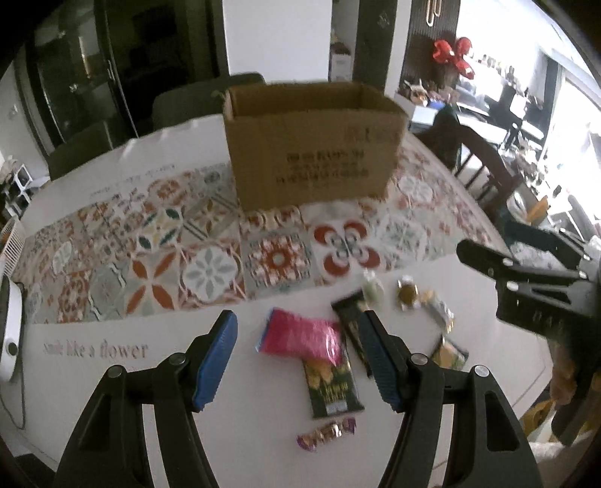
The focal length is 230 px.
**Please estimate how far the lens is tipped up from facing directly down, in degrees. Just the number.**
36

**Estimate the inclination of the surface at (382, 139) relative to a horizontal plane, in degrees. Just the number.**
89

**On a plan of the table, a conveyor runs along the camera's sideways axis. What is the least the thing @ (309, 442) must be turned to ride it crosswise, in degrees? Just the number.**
64

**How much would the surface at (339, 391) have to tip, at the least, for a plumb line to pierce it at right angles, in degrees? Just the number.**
1

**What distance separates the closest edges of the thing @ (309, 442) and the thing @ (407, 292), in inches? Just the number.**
5.4

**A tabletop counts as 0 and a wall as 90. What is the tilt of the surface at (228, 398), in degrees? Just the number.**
0

